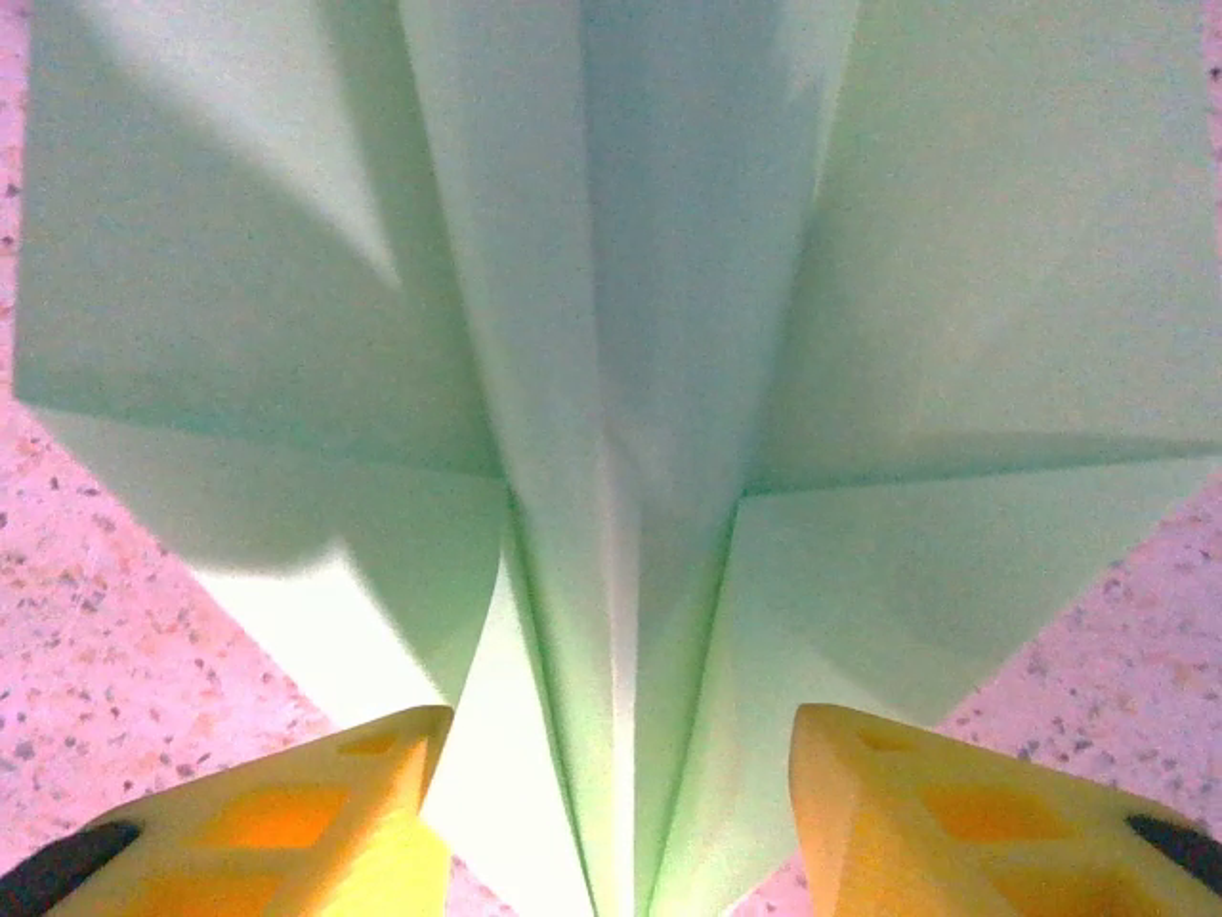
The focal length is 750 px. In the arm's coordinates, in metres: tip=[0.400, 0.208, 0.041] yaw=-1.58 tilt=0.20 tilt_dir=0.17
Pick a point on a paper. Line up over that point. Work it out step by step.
Paper: pixel (566, 339)
Spot straight below the gripper: (627, 690)
Error right in the image: about -0.008 m
Error up in the image: about 0.048 m
Image right, in the arm's axes = (cos(yaw), sin(yaw)) = (cos(-1.58), sin(-1.58)) = (-0.009, -1.000)
Image up, in the arm's axes = (-sin(yaw), cos(yaw)) = (1.000, -0.009)
Move = error right * image right + error up * image up = -0.008 * (-0.009, -1.000) + 0.048 * (1.000, -0.009) = (0.048, 0.008) m
Goal = tip + move = (0.400, 0.208) + (0.048, 0.008) = (0.448, 0.216) m
Length of the move = sqrt(0.048^2 + 0.008^2) = 0.049 m
Already lined up (within 0.02 m)? 0.049 >= 0.02, so no
